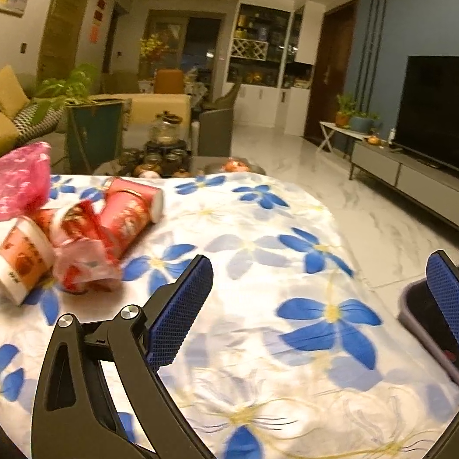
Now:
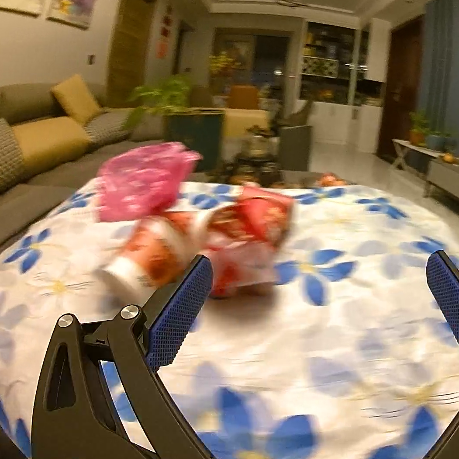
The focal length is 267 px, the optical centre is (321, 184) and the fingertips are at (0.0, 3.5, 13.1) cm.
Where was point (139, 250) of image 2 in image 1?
[10, 248]
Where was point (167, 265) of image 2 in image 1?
[31, 262]
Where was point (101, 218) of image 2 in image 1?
out of view
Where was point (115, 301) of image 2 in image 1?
[3, 298]
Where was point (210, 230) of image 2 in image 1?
[60, 228]
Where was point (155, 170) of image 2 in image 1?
[24, 171]
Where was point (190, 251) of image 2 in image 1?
[51, 248]
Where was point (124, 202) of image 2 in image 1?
out of view
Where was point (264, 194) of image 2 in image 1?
[131, 186]
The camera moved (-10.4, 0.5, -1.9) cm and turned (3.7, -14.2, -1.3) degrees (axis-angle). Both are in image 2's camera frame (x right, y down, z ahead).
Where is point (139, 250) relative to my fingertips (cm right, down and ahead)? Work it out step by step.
Same point in image 1: (10, 248)
Lens distortion: too large to triangulate
Estimated depth ≈ 19.5 cm
Right of the camera ≈ -16.5 cm
Down from the camera ≈ 6.0 cm
From the fingertips = (right, down, depth) - fingertips = (-16.5, 6.0, 19.5) - (0.0, 3.5, 13.1) = (-16.5, 2.5, 6.4) cm
Between the fingers? no
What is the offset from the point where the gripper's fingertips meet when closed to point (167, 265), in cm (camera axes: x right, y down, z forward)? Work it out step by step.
Same point in image 1: (31, 262)
Lens distortion: too large to triangulate
Estimated depth ≈ 21.3 cm
Right of the camera ≈ -14.5 cm
Down from the camera ≈ 7.7 cm
From the fingertips = (right, down, depth) - fingertips = (-14.5, 7.7, 21.3) - (0.0, 3.5, 13.1) = (-14.5, 4.2, 8.2) cm
Between the fingers? no
